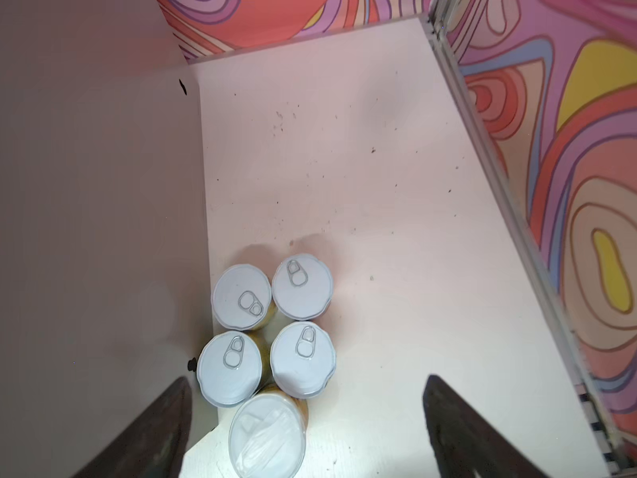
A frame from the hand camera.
Report the depth value at the spot at column 318, row 382.
(1) 20.9cm
(2) 29.6cm
(3) 14.8cm
Answer: 2
Of the spot at column 419, row 461 and the spot at column 253, row 455, which one is farther from the camera?
(1) the spot at column 419, row 461
(2) the spot at column 253, row 455
Answer: 1
How far does the spot at column 607, row 345 sit from the spot at column 318, row 382?
(1) 37.9cm
(2) 73.5cm
Answer: 1
the camera and the spot at column 591, row 402 less than 20cm apart?
(1) Yes
(2) No
Answer: 2
Say which is nearer to the lens: the spot at column 18, row 63 or the spot at column 607, row 345.
(1) the spot at column 607, row 345
(2) the spot at column 18, row 63
Answer: 2
